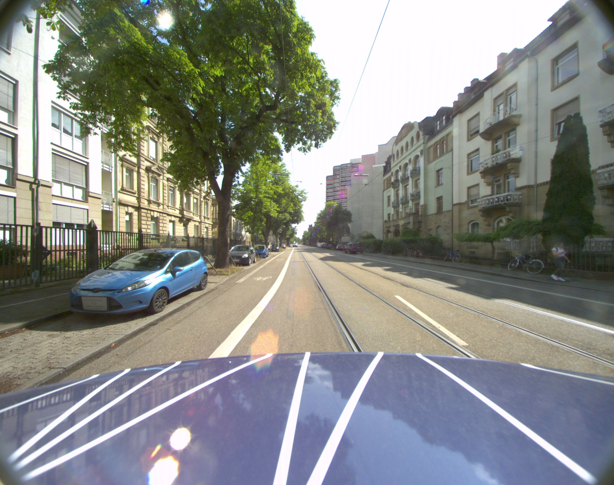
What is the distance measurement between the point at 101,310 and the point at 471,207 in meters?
27.9

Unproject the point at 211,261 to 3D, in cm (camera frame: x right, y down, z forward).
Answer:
(-818, 141, 1819)

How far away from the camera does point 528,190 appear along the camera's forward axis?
1643 cm

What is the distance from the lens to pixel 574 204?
9.72 m

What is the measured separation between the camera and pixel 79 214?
1398 cm

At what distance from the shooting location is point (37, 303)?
223 inches

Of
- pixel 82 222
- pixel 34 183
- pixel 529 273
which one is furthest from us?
pixel 82 222

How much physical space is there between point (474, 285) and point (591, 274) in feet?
16.4

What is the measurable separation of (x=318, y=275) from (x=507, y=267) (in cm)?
1065

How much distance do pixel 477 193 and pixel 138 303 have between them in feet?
90.4

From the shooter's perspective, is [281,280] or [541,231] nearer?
[281,280]

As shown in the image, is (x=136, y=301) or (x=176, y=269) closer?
(x=136, y=301)

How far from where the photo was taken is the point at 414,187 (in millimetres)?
32213

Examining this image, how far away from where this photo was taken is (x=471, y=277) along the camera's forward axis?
34.7 feet

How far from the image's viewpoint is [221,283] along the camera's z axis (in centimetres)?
923

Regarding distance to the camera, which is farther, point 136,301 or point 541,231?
point 541,231

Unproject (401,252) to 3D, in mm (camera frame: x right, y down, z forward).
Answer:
(10619, 859, 24489)

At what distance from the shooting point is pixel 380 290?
745 cm

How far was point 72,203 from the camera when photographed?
1349 centimetres

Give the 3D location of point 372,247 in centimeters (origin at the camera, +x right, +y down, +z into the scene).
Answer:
(1009, 41, 3385)

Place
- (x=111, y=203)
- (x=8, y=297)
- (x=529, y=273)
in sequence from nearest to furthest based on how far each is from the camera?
1. (x=8, y=297)
2. (x=529, y=273)
3. (x=111, y=203)

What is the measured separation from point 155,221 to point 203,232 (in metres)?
10.4

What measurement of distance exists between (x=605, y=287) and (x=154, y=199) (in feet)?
100
